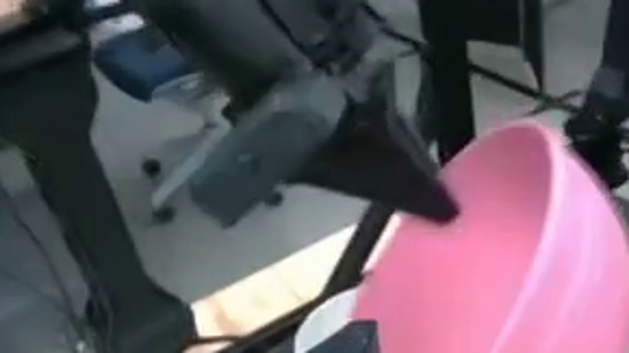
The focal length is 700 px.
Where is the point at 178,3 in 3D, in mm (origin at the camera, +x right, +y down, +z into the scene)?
(-49, -65, 289)

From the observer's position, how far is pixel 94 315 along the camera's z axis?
633 mm

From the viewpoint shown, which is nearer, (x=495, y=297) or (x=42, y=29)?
(x=495, y=297)

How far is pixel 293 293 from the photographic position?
2.891ft

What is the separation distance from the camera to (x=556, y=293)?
0.660ft

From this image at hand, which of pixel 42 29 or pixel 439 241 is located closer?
pixel 439 241

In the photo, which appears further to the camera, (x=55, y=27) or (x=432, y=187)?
(x=55, y=27)

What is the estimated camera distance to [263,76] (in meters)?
0.293

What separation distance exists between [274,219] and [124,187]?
710mm

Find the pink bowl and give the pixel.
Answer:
(497, 321)

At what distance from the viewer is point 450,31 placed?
0.683 m

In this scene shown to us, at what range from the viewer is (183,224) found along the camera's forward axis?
8.895ft

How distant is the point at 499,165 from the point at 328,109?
0.320 feet

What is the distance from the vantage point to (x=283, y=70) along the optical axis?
29.0 cm

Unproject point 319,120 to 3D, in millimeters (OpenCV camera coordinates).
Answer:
(3, -19, 246)

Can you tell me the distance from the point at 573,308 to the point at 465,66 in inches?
20.83

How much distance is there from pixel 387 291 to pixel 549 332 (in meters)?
0.148

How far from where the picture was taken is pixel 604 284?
0.212 metres
